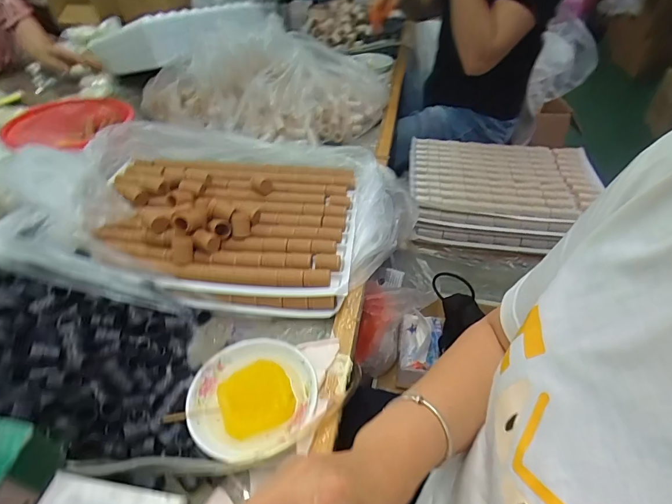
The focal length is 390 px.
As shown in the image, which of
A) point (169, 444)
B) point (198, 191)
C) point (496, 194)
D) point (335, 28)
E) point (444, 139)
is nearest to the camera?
point (169, 444)

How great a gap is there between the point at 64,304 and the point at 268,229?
26.2 cm

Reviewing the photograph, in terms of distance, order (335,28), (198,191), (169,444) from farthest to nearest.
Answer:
(335,28)
(198,191)
(169,444)

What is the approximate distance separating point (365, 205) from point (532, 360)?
0.396 metres

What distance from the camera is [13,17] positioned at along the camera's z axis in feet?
3.699

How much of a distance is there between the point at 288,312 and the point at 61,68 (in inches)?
40.74

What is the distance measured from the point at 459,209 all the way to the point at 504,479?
0.688m

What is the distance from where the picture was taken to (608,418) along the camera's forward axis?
18.4cm

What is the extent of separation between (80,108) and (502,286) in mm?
1059

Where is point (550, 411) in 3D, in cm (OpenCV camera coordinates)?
(12.0, 8.9, 21.1)

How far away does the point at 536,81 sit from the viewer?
1.482 metres

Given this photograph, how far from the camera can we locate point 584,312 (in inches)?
8.74

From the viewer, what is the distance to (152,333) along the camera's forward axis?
1.528 ft

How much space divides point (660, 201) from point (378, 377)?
0.691m

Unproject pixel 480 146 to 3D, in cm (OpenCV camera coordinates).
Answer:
(38.4, -27.9, 102.6)

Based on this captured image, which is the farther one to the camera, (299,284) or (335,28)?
(335,28)

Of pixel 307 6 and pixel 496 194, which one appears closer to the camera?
pixel 496 194

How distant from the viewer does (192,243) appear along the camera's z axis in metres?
0.529

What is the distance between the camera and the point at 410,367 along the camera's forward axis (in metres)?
0.769

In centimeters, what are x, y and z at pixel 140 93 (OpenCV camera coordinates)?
(-51.1, -41.3, 103.7)

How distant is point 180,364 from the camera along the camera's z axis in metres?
0.452

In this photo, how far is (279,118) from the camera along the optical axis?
0.798 m

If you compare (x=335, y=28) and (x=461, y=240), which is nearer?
(x=461, y=240)
